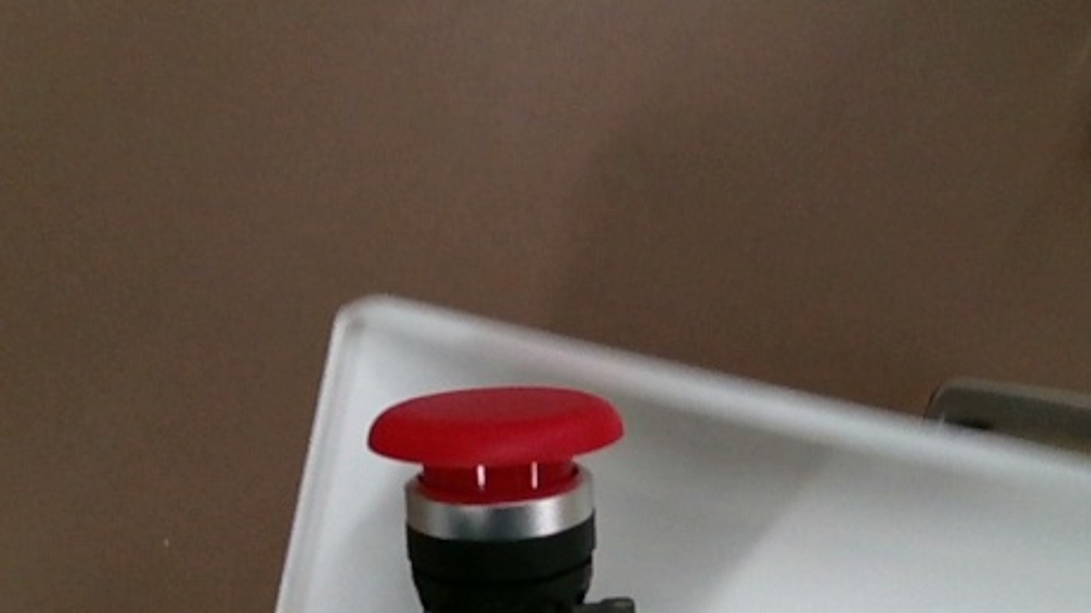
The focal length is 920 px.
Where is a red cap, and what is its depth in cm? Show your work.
Position in the image: (488, 443)
Opposite edges: (380, 453), (618, 436)
Size in pixels = sqrt((618 - 380)^2 + (453 - 436)^2) = 239 px
Real size ≈ 3.6 cm
Distance from the camera = focal length * real size / size in pixels = 920 * 3.6 / 239 = 13.9 cm
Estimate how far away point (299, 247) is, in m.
0.334
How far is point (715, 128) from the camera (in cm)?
34.1
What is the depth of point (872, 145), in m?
0.345
